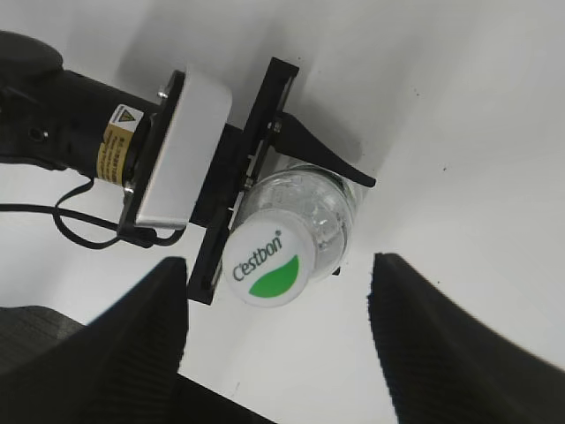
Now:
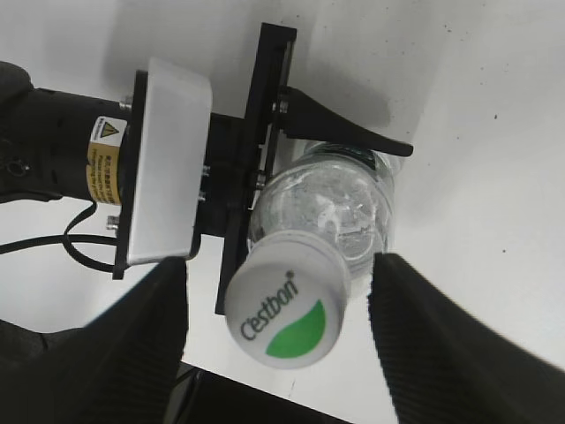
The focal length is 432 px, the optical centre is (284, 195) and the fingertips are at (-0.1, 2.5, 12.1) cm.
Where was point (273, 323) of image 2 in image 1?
[258, 269]
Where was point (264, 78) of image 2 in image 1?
[265, 102]
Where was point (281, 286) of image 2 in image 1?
[270, 241]
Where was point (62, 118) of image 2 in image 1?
[87, 99]
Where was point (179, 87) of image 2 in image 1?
[210, 90]
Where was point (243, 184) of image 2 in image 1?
[234, 182]
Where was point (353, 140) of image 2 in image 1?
[330, 165]
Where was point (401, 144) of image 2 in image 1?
[367, 176]
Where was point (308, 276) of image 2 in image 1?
[291, 236]
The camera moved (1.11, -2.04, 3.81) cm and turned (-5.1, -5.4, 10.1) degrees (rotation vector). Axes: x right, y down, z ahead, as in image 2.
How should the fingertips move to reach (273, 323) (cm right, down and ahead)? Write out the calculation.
Same point in image 1: (258, 269)
Lens distortion: small
Without the rotation = (258, 269) rotated by (5.1, 5.4, -10.1) degrees = (309, 230)
Parallax in y = 230 − 323 = -93 px
Pixels from centre = 230 − 195 = 35 px
Depth = (focal length × move down − pixels from centre × move ahead) / parallax = (432 × (-2.04) − 35 × 3.81) / (-93) = (-881.28 − 133.35) / (-93) = -1014.63 / (-93) = 10.9 cm
Right of the camera = (x − centre x) × depth / focal length = (273 − 284) × 10.9 / 432 = -0.3 cm
Down from the camera = (y − centre y) × depth / focal length = (323 − 195) × 10.9 / 432 = 3.2 cm
From the fingertips = (right, down, depth) − fingertips = (-0.3, 3.2, 10.9) − (-0.1, 2.5, 12.1) = (-0.2, 0.7, -1.2) cm
Is that point where the fingertips would close? yes
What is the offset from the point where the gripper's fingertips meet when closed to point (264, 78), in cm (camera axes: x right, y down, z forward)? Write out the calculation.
Same point in image 1: (265, 102)
Lens distortion: small
Without the rotation = (265, 102) rotated by (5.1, 5.4, -10.1) degrees = (286, 63)
Parallax in x = 286 − 264 = 22 px
Pixels from centre = 286 − 284 = 2 px
Depth = (focal length × move right − pixels from centre × move ahead) / parallax = (432 × 1.11 − 2 × 3.81) / 22 = (479.52 − 7.62) / 22 = 471.9 / 22 = 21.4 cm
Right of the camera = (x − centre x) × depth / focal length = (264 − 284) × 21.4 / 432 = -1.0 cm
Down from the camera = (y − centre y) × depth / focal length = (78 − 195) × 21.4 / 432 = -5.8 cm
From the fingertips = (right, down, depth) − fingertips = (-1.0, -5.8, 21.4) − (-0.1, 2.5, 12.1) = (-0.9, -8.3, 9.3) cm
Is that point where the fingertips would close? no
